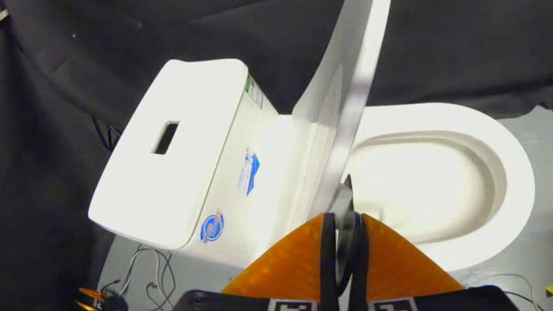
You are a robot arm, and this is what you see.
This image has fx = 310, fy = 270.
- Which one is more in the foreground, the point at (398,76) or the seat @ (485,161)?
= seat @ (485,161)
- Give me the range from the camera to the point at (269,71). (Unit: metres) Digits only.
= 0.79
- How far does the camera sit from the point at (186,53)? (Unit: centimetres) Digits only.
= 76
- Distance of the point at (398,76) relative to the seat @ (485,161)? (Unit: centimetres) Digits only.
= 40
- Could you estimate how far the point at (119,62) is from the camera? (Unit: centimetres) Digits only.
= 80
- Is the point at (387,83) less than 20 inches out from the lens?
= No.
